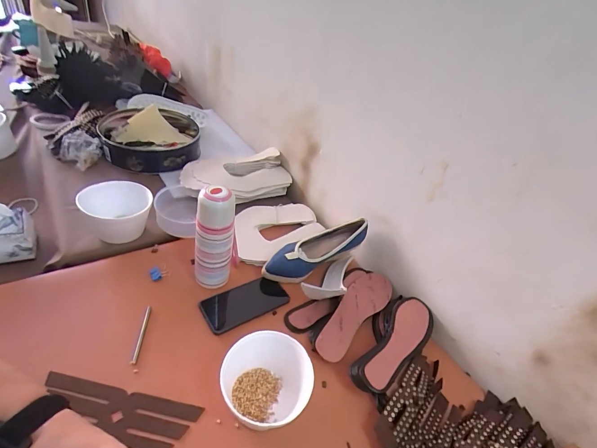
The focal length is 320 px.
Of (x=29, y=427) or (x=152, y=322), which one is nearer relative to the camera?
(x=29, y=427)

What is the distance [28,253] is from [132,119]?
0.474 m

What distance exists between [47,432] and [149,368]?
0.245 metres

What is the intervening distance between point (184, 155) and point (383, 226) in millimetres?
541

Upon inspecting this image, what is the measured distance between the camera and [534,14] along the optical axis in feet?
1.205

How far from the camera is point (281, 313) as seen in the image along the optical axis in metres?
0.613

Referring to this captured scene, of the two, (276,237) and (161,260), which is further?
(276,237)

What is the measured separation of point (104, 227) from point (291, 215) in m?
0.404

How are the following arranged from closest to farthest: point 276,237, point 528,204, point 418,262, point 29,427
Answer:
point 29,427 < point 528,204 < point 418,262 < point 276,237

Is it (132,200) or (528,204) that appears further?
(132,200)

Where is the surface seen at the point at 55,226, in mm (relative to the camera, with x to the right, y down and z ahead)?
(-488, 6, 652)

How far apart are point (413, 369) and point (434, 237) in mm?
233

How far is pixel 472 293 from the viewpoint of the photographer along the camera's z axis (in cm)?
55.6

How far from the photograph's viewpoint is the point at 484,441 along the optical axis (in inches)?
18.03

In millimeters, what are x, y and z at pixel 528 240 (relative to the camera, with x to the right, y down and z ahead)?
(337, 23, 477)

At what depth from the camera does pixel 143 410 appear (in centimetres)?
44.7

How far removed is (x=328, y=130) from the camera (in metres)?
0.853

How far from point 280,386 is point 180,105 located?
2.807 feet

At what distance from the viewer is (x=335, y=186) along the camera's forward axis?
0.818 m

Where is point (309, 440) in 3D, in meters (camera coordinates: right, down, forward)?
(0.015, 0.309, 0.464)

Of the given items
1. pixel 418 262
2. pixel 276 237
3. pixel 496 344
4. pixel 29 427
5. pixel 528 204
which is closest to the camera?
pixel 29 427

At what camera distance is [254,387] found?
1.622 feet

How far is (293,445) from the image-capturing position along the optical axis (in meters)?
0.455
